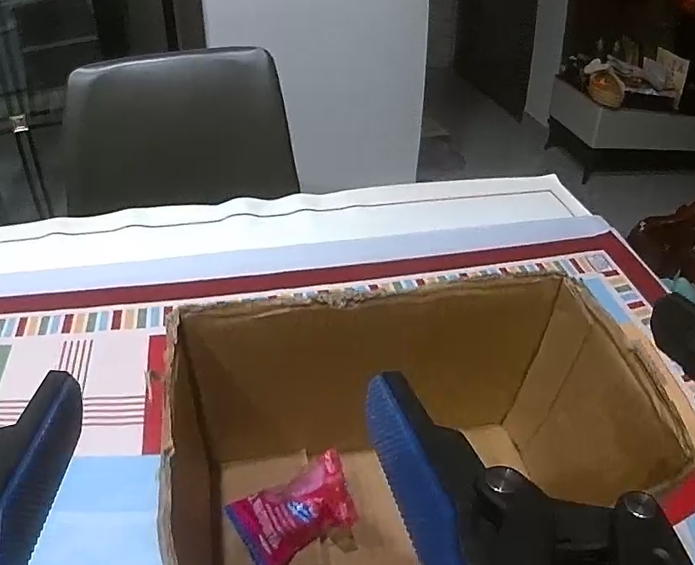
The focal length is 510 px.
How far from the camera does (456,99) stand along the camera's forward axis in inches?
116.64

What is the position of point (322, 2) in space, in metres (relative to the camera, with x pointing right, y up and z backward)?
(-0.033, 0.690, -1.145)

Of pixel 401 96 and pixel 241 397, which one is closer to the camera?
pixel 241 397

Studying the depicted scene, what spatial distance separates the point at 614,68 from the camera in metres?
2.014

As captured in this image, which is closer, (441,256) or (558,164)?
(441,256)

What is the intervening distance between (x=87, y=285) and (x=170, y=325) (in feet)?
0.962

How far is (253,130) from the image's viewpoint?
80.7cm

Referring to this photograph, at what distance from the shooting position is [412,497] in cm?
9.4

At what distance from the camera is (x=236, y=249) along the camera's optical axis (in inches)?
20.99

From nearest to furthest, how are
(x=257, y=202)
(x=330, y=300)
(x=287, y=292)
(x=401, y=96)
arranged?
(x=330, y=300), (x=287, y=292), (x=257, y=202), (x=401, y=96)

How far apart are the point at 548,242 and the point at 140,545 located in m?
0.520

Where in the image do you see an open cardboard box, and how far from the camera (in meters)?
(605,372), 0.261 meters

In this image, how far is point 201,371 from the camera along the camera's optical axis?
0.895ft

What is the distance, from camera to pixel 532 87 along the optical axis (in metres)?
2.557

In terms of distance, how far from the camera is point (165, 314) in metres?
0.451

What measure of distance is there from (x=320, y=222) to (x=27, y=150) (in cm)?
119.1

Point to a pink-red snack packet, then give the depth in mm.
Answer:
(297,510), 277 mm

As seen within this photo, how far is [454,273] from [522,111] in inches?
100.47

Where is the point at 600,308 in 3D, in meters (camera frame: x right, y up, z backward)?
(0.147, -0.017, -0.269)
